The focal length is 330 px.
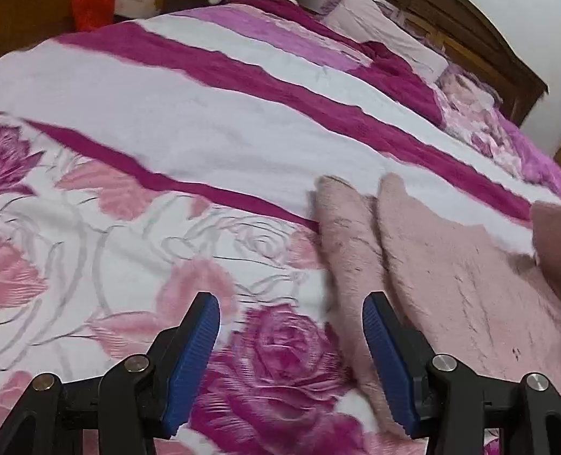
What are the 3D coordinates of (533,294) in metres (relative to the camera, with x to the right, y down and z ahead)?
(0.257, 0.072, 0.262)

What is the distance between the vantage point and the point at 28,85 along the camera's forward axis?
23.1 cm

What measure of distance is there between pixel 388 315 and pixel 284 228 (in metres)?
0.130

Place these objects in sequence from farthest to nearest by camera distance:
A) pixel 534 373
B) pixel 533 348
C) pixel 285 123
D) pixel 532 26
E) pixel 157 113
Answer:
pixel 532 26 → pixel 285 123 → pixel 157 113 → pixel 533 348 → pixel 534 373

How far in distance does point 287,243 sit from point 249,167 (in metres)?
0.079

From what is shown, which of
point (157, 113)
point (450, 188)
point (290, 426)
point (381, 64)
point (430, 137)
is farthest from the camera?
point (381, 64)

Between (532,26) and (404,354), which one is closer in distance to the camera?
(404,354)

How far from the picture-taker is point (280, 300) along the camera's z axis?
0.176 metres

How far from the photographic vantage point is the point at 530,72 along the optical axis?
1.549 meters

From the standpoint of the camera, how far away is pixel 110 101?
10.19 inches

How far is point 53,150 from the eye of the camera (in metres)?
0.187

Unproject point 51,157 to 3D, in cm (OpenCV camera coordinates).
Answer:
(-15.5, -4.5, 18.2)

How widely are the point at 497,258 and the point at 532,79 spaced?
2.175 metres

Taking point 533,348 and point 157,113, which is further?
point 157,113

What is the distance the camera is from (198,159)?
24.4 centimetres

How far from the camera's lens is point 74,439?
2.28 inches

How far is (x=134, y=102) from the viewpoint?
0.271 meters

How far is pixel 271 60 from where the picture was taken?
59.4cm

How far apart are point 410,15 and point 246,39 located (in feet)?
4.532

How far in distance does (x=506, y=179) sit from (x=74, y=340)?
845mm

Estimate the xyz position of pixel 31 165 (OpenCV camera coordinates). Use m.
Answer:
(-0.163, -0.039, 0.169)

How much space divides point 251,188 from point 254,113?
13.2 centimetres

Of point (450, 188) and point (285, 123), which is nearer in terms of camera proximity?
point (285, 123)
